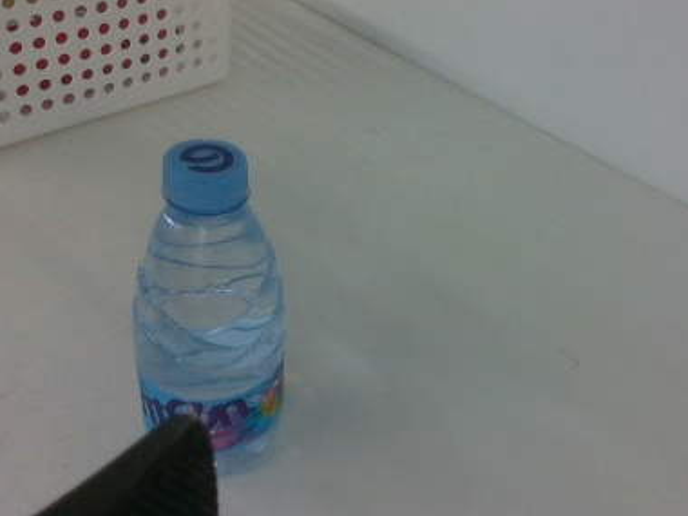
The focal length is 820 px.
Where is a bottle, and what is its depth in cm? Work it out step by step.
Position in the image: (212, 308)
Endpoints: (134, 305), (285, 305)
Size in the image = 285 − 134 = 151 px
Real size ≈ 6.0 cm
Distance = focal length × real size ÷ size in the image = 820 × 6.0 ÷ 151 = 32.6 cm
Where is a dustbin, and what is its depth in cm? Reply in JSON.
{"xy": [58, 24], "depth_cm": 55.3}
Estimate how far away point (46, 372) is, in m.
0.44
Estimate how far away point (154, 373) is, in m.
0.33
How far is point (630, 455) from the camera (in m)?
0.45
